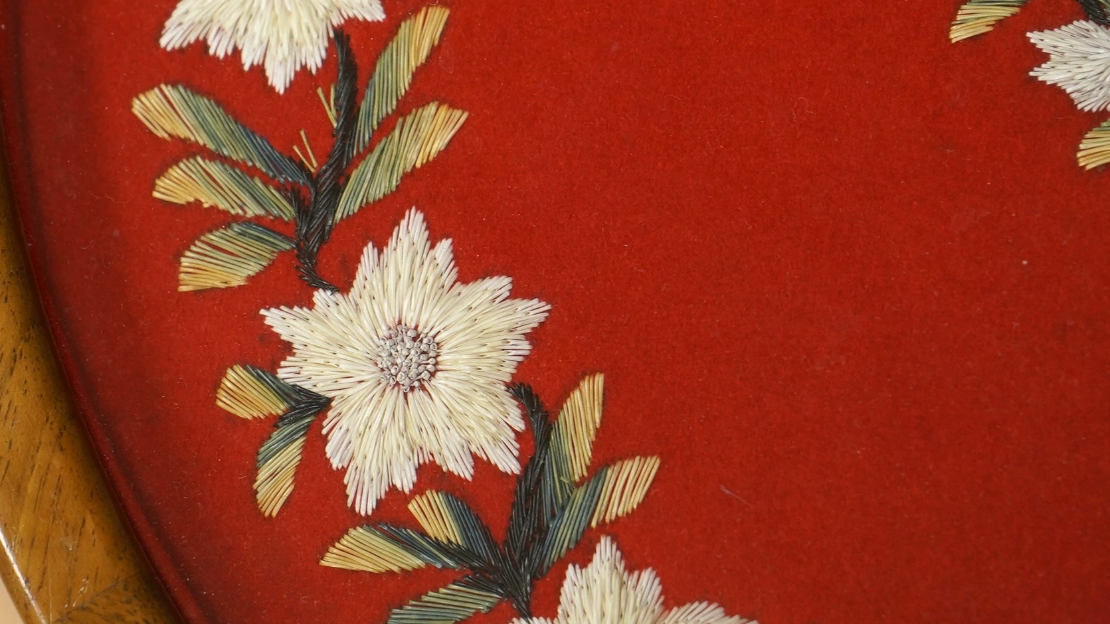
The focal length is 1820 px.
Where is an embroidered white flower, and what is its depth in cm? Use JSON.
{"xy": [411, 364], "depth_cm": 29.5}
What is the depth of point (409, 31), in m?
0.301
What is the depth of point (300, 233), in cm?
30.1
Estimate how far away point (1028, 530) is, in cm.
27.4
